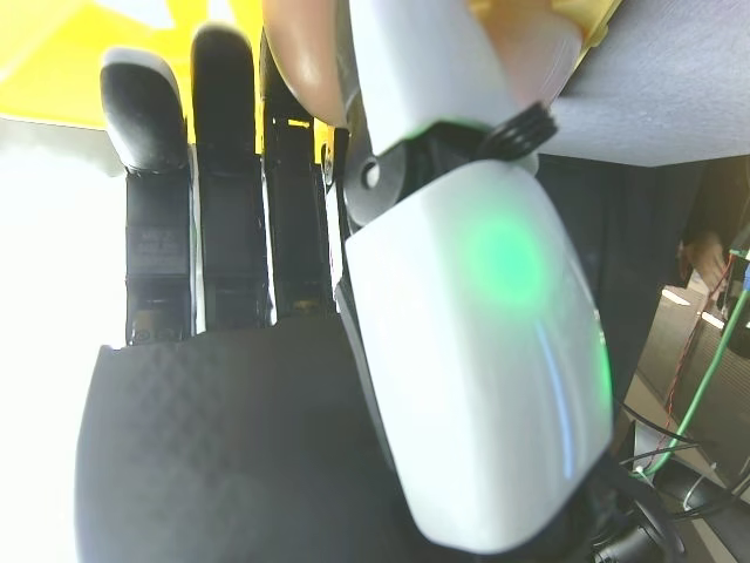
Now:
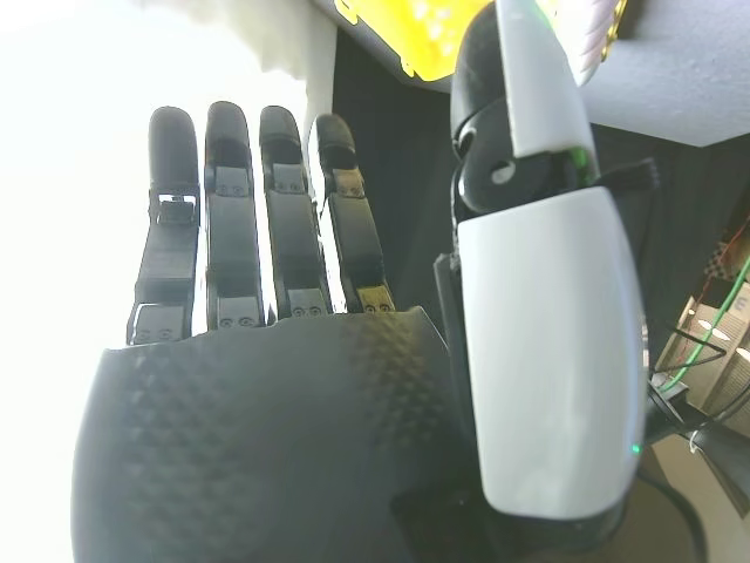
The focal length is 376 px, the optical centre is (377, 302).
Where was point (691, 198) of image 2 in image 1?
[644, 207]
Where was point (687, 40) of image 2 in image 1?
[636, 96]
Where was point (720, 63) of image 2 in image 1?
[677, 115]
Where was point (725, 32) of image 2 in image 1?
[687, 91]
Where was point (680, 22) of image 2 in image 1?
[627, 82]
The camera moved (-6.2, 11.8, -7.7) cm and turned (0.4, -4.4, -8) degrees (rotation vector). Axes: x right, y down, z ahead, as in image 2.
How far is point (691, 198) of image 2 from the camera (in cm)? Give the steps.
Match in image 1: (644, 207)
Lens distortion: too large to triangulate
Depth by eye ≈ 77.8 cm
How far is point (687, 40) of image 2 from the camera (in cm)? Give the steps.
Match in image 1: (636, 96)
Lens distortion: too large to triangulate
Depth by eye ≈ 29.8 cm
